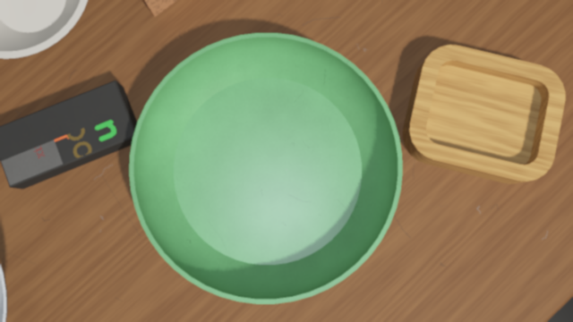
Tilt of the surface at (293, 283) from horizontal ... 56°
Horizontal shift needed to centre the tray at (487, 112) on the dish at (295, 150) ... 4.8 inches
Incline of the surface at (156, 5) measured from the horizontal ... 90°
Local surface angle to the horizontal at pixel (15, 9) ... 0°
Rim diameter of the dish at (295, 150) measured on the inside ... 5.3 inches
